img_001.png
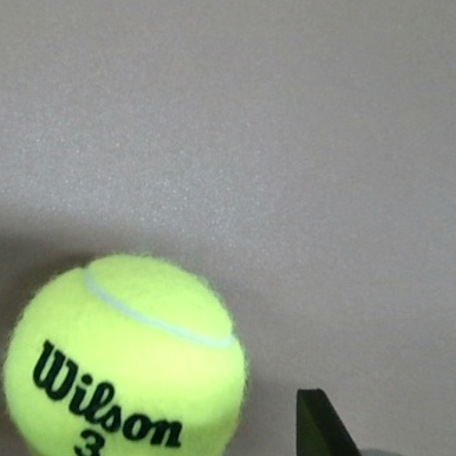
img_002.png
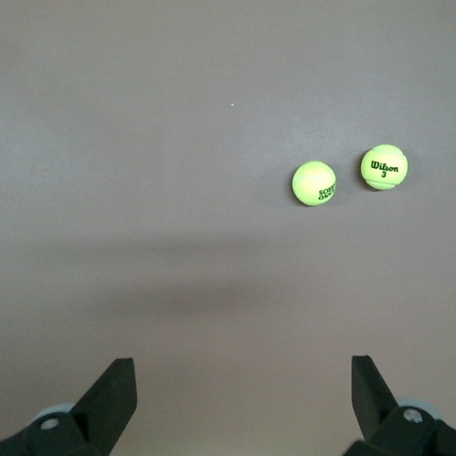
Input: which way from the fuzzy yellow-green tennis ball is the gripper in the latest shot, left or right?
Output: left
